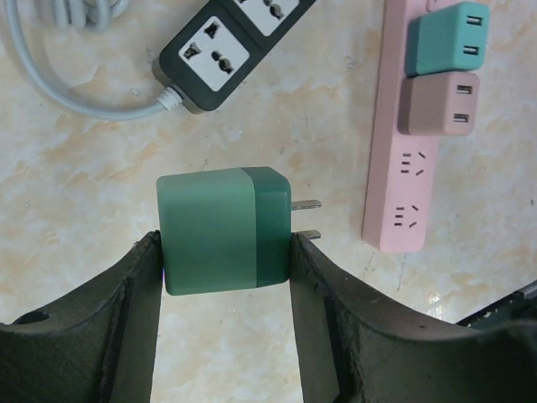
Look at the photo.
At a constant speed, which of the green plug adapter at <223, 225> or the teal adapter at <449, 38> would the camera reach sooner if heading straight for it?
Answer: the green plug adapter
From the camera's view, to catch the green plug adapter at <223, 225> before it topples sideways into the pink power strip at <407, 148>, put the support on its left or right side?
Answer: right
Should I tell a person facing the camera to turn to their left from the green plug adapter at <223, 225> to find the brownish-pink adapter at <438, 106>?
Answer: yes
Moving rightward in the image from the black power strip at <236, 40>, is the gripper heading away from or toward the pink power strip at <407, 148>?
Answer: toward
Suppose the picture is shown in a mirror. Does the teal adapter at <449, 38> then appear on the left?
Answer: yes
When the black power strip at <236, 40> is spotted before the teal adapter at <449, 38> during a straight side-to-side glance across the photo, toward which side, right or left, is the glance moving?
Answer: right
